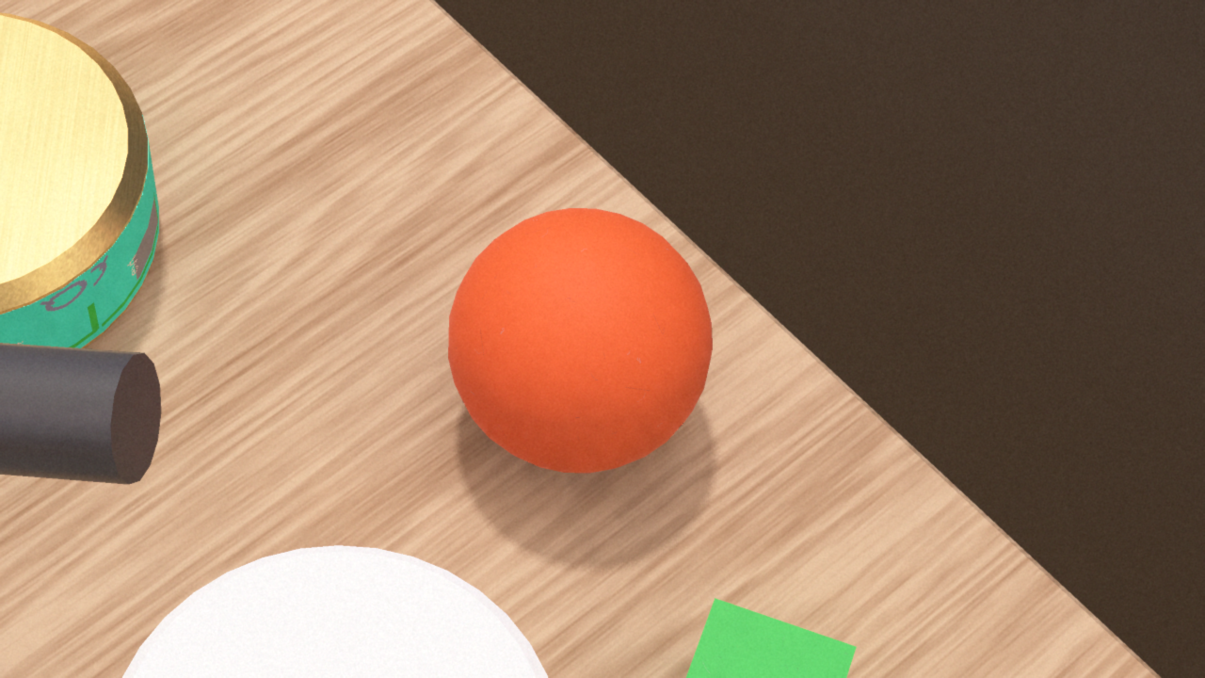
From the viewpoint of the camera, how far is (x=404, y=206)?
0.56 metres

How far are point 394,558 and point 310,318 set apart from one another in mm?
209

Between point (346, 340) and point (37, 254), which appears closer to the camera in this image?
point (37, 254)

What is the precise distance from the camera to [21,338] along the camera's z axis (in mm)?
511

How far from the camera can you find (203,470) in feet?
1.70

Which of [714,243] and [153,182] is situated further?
[714,243]

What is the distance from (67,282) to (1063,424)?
1.095ft

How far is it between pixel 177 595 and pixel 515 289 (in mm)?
98

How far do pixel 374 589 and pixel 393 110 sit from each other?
25.6cm

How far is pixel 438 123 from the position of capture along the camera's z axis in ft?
1.88

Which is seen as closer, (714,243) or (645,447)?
(645,447)

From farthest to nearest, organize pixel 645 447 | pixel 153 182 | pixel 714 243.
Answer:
pixel 714 243 > pixel 153 182 > pixel 645 447

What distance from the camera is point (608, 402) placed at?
19.08 inches

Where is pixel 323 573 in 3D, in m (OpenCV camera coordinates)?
(-0.040, 0.033, 0.337)

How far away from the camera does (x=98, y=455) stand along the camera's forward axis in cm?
38.4

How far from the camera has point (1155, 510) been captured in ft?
2.32

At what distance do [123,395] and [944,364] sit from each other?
41.2 centimetres

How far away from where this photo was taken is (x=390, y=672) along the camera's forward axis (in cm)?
33.0

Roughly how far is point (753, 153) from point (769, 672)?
32.9cm

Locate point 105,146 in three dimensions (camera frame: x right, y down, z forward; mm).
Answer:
(-109, -42, 521)

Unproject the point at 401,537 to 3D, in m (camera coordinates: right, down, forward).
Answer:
(-0.043, 0.043, 0.513)

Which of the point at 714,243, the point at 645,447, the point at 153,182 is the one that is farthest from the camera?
the point at 714,243

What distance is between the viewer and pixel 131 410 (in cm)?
39.0
